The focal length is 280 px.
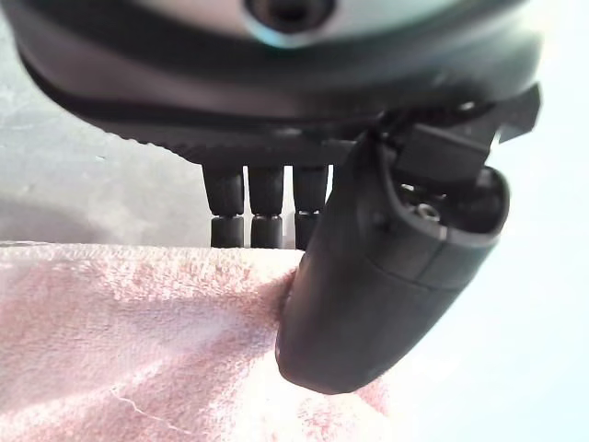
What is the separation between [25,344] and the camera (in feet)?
0.323

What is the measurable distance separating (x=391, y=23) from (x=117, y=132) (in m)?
0.062

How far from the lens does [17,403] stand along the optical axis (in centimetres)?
10.1

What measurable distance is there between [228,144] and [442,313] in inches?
2.57

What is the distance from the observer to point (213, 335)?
4.25 inches

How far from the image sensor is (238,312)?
107 mm

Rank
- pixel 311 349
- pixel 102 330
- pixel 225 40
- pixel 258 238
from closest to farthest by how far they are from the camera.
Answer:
pixel 225 40, pixel 311 349, pixel 102 330, pixel 258 238

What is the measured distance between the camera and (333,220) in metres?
0.064

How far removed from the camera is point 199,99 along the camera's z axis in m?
0.053

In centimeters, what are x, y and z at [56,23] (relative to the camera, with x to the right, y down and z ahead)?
(-4.0, -3.5, 4.6)

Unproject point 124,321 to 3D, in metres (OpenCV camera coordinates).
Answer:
(-0.063, 0.033, 0.103)

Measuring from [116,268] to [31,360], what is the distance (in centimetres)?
4.6

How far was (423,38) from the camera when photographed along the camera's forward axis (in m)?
0.041

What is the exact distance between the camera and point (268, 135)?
0.064m

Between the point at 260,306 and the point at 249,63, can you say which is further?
the point at 260,306

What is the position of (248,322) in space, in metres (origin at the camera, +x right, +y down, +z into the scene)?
(-0.018, 0.035, 0.109)

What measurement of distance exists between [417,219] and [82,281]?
0.112 metres

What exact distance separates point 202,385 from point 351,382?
6.1 centimetres

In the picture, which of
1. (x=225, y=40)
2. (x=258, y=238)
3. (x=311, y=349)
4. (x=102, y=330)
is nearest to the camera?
(x=225, y=40)

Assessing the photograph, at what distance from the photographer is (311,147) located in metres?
0.078

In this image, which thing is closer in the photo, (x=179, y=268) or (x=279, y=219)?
(x=179, y=268)

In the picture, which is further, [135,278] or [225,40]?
[135,278]

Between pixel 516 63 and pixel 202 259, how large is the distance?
0.324 ft
